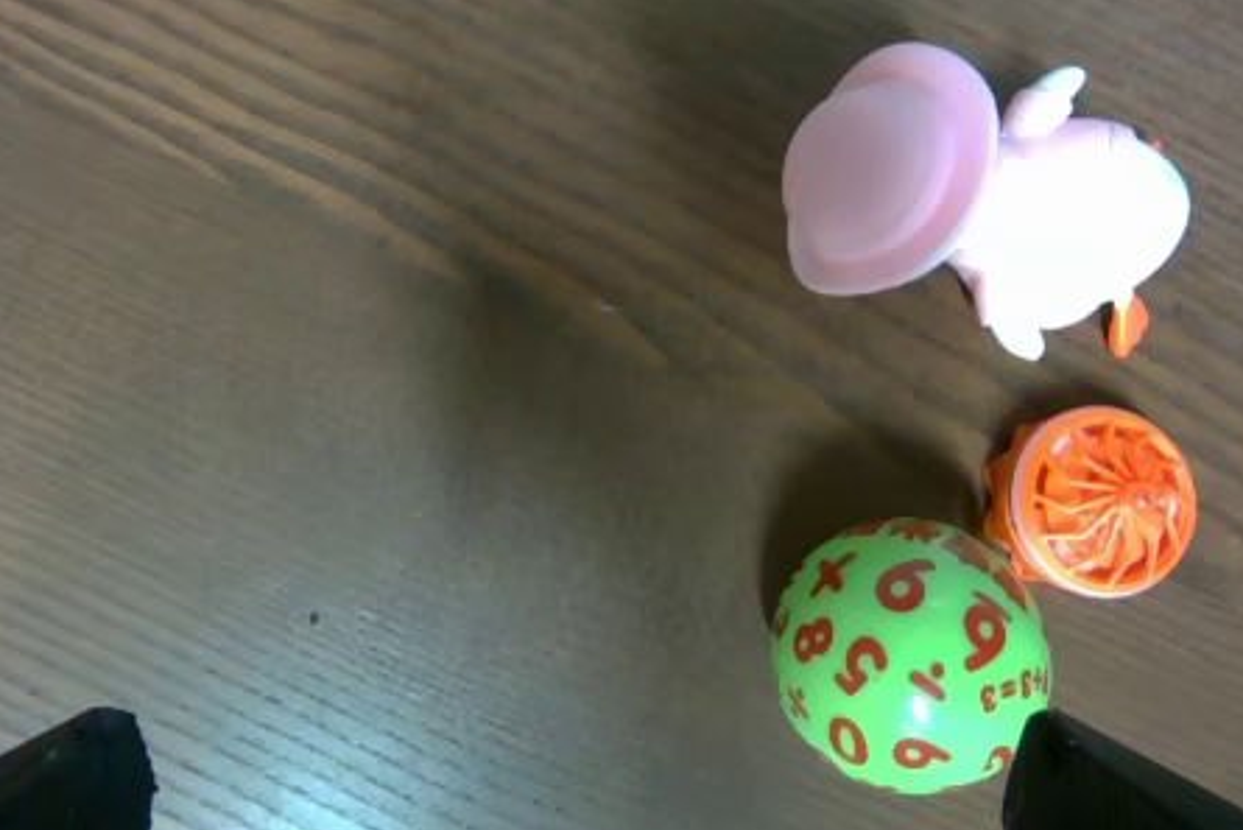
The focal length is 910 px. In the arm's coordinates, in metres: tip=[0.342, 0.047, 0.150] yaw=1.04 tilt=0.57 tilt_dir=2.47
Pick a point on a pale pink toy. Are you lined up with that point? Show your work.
Pale pink toy: pixel (1043, 202)
Spot straight below the gripper: (504, 622)
Error right in the image ~ 0.137 m
Error up in the image ~ 0.112 m
Image right, in the arm's axes = (cos(yaw), sin(yaw)) = (cos(1.04), sin(1.04)) = (0.506, 0.862)
Image up, in the arm's axes = (-sin(yaw), cos(yaw)) = (-0.862, 0.506)
Move = error right * image right + error up * image up = 0.137 * (0.506, 0.862) + 0.112 * (-0.862, 0.506) = (-0.027, 0.175) m
Target = tip + move = (0.342, 0.047) + (-0.027, 0.175) = (0.315, 0.222) m
Length of the move = sqrt((-0.027)**2 + 0.175**2) = 0.177 m
Lined up (within 0.02 m)? 0.177 >= 0.02, so no
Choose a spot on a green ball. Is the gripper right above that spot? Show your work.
Green ball: pixel (911, 658)
Spot straight below the gripper: (504, 622)
Error right in the image ~ 0.087 m
Error up in the image ~ -0.001 m
Image right, in the arm's axes = (cos(yaw), sin(yaw)) = (cos(1.04), sin(1.04)) = (0.506, 0.862)
Image up, in the arm's axes = (-sin(yaw), cos(yaw)) = (-0.862, 0.506)
Move = error right * image right + error up * image up = 0.087 * (0.506, 0.862) + (-0.001) * (-0.862, 0.506) = (0.045, 0.074) m
Target = tip + move = (0.342, 0.047) + (0.045, 0.074) = (0.387, 0.121) m
Length of the move = sqrt(0.045**2 + 0.074**2) = 0.087 m
Lined up (within 0.02 m)? 0.087 >= 0.02, so no
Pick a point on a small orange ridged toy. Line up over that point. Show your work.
Small orange ridged toy: pixel (1093, 482)
Spot straight below the gripper: (504, 622)
Error right in the image ~ 0.157 m
Error up in the image ~ 0.040 m
Image right, in the arm's axes = (cos(yaw), sin(yaw)) = (cos(1.04), sin(1.04)) = (0.506, 0.862)
Image up, in the arm's axes = (-sin(yaw), cos(yaw)) = (-0.862, 0.506)
Move = error right * image right + error up * image up = 0.157 * (0.506, 0.862) + 0.040 * (-0.862, 0.506) = (0.045, 0.156) m
Target = tip + move = (0.342, 0.047) + (0.045, 0.156) = (0.387, 0.203) m
Length of the move = sqrt(0.045**2 + 0.156**2) = 0.162 m
Lined up before moving (within 0.02 m)? 0.162 >= 0.02, so no
